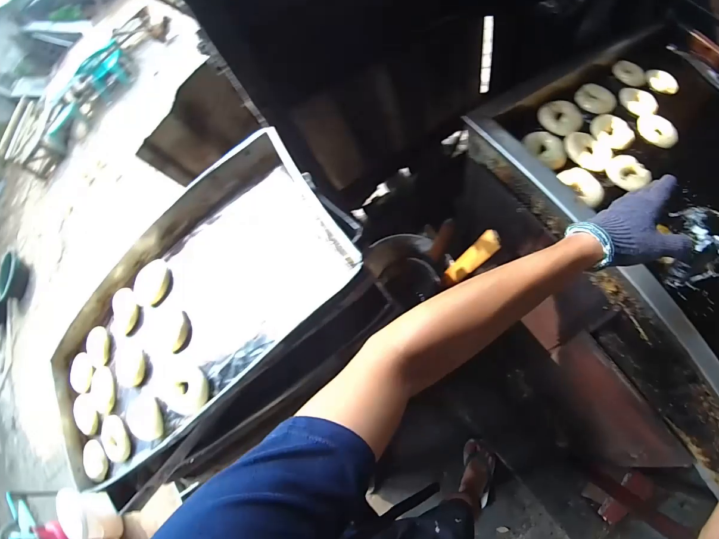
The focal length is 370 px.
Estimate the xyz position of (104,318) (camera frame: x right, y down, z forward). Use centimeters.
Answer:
(-56.9, 10.9, 65.9)

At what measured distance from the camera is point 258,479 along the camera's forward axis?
0.571ft

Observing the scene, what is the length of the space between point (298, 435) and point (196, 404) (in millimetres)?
389

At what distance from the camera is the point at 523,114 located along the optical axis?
0.645m

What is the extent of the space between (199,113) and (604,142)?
874 mm

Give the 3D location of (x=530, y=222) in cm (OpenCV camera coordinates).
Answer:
(32.2, -8.8, 63.8)

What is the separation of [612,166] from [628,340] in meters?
0.347

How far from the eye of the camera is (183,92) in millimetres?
651

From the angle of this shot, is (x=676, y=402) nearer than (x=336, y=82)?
Yes

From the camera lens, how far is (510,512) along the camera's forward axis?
101.3cm

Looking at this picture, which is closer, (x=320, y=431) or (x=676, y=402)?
(x=320, y=431)

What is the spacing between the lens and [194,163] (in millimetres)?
767

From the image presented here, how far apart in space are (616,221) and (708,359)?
13.17 inches

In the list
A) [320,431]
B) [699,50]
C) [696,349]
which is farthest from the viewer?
[699,50]

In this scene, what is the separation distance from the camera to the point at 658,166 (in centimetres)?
55.4

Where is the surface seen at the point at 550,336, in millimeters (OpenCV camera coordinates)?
(467, 171, 808)

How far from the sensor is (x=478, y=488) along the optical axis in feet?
3.333

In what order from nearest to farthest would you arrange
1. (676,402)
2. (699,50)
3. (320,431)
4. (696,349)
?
1. (320,431)
2. (696,349)
3. (676,402)
4. (699,50)

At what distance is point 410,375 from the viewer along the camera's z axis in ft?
0.931

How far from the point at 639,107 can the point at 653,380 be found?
60.6cm

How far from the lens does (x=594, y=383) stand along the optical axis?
0.725 metres

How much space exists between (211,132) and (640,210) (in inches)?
33.22
